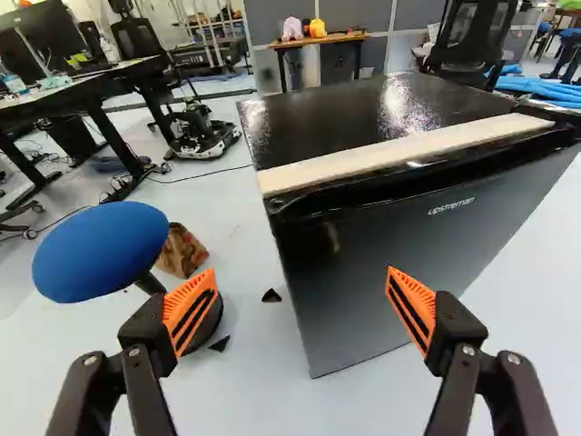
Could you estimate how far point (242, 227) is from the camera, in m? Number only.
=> 1.316
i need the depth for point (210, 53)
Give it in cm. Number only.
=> 406.8
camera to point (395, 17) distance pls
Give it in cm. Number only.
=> 226.4
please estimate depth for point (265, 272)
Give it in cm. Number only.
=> 107.0
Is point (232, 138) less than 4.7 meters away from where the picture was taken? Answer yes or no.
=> yes
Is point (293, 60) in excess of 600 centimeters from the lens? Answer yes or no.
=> no
